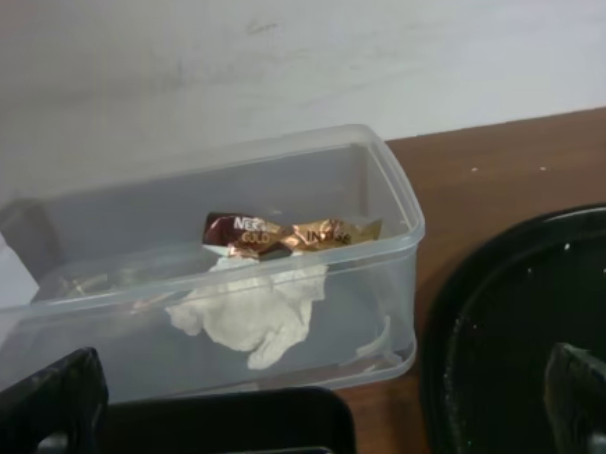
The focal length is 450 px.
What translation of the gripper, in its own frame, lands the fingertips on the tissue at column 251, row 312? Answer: Left: 44 mm / down: 97 mm / forward: 138 mm
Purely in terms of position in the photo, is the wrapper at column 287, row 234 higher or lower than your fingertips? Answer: Higher
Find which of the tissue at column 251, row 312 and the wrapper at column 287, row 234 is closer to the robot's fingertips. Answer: The tissue
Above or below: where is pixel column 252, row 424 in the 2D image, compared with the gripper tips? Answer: Below
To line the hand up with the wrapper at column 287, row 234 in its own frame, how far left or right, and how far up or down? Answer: Left: 36 mm / down: 122 mm
